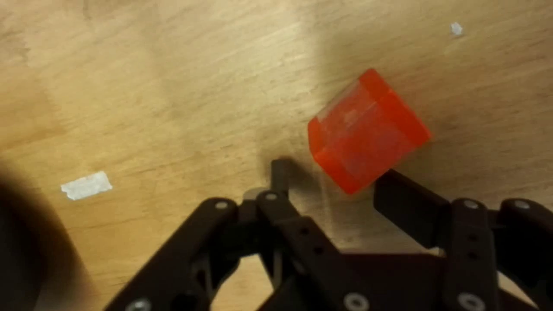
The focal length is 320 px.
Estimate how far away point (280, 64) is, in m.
0.150
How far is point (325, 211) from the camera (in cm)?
17.3
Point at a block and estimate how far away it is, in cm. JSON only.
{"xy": [367, 134], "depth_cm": 10.6}
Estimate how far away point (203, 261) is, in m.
0.092
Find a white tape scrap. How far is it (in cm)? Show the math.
Location: (86, 185)
Opposite edges: (83, 177), (89, 196)
Span in the image = sqrt((89 - 83)**2 + (196 - 177)**2) = 20 px
Physical span ~ 1.4 cm
Distance = focal length * physical span / span in the image = 320 * 1.4 / 20 = 22.4 cm
